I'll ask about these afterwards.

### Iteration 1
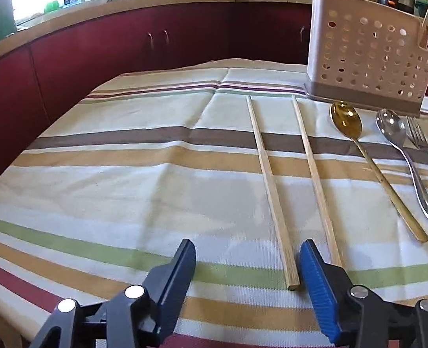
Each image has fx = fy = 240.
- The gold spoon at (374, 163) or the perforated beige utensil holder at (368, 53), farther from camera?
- The perforated beige utensil holder is more distant.
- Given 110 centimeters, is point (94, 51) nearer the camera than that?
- Yes.
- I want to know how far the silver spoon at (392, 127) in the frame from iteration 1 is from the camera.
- Around 20.6 centimeters.
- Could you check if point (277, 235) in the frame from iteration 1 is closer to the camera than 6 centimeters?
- No.

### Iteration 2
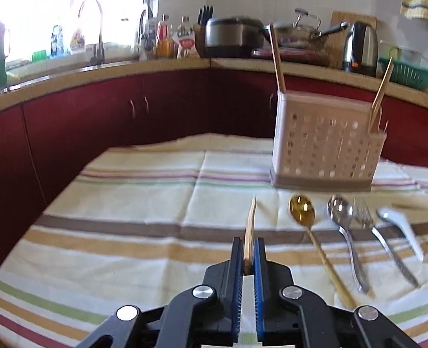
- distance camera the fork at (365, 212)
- Roughly 30.2 centimeters from the viewpoint.
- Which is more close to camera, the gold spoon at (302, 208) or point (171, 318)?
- Closer: point (171, 318)

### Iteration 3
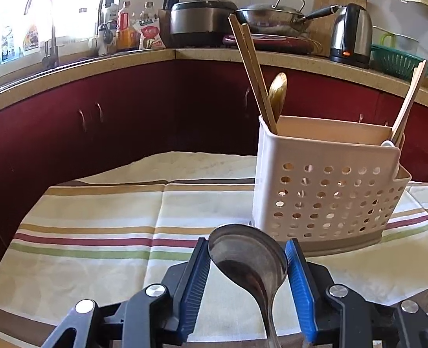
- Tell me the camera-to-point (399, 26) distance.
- It's roughly 72.7 centimeters from the lens.
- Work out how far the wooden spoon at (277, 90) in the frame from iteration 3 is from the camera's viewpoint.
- Close to 21.4 centimeters.
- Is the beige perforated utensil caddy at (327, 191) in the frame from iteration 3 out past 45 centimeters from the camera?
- No.
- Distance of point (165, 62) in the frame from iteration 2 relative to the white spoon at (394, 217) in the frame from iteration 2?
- Somewhere around 85.6 centimeters.
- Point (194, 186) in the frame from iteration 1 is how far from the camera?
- It's 17.3 centimeters away.
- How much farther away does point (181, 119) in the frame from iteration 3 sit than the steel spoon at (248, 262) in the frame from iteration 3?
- Point (181, 119) in the frame from iteration 3 is 87.3 centimeters farther back.
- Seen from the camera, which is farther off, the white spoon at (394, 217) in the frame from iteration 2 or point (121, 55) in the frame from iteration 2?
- Point (121, 55) in the frame from iteration 2, by depth.
